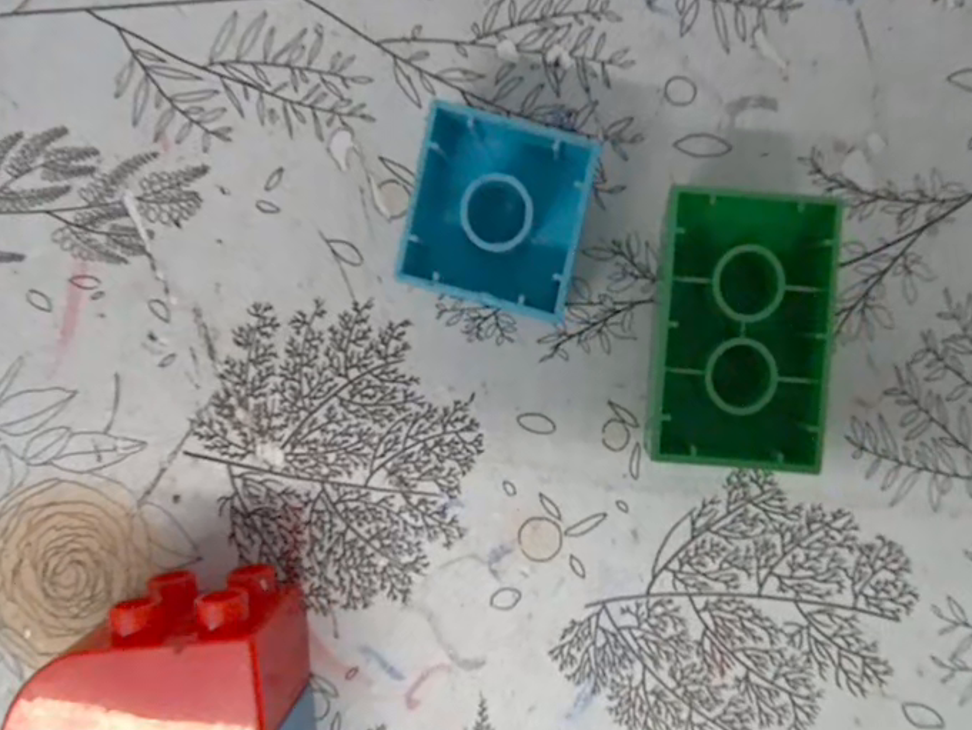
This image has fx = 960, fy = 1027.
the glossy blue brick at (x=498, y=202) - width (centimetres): 3
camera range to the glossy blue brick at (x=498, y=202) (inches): 7
